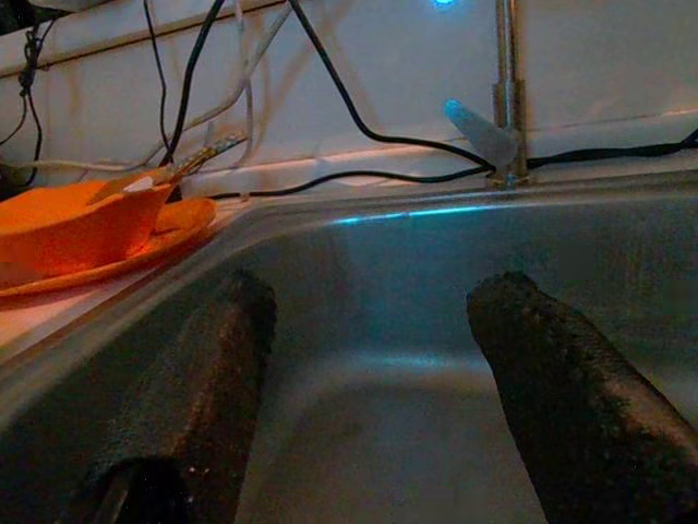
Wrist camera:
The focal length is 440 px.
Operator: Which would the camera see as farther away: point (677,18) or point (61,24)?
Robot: point (61,24)
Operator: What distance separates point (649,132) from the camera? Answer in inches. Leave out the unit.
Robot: 15.2
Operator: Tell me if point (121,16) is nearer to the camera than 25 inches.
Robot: yep
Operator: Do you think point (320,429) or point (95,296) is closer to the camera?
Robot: point (95,296)
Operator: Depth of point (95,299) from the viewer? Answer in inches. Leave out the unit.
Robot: 12.3
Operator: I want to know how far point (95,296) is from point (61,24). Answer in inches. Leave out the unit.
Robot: 15.0
